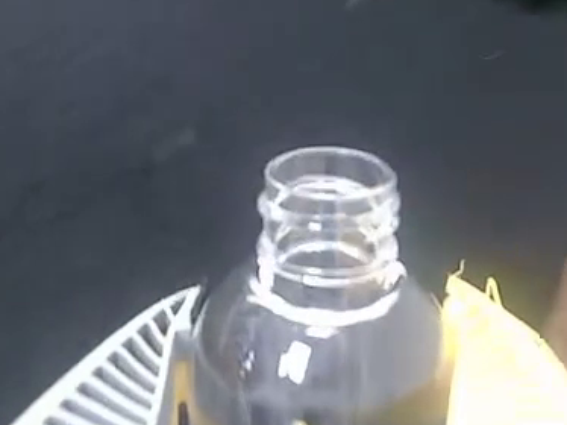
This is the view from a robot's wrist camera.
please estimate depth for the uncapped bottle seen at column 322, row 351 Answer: 10.4 centimetres
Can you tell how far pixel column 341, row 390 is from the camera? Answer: 10.2 centimetres
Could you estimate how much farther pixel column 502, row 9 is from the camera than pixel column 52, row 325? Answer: 15.0 centimetres
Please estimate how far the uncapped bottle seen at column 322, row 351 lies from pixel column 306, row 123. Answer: 26.0 centimetres
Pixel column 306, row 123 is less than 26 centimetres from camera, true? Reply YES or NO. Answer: NO
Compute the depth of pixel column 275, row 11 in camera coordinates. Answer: 39.5 centimetres
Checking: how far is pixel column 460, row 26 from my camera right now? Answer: 41.5 centimetres
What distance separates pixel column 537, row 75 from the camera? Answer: 40.3 centimetres
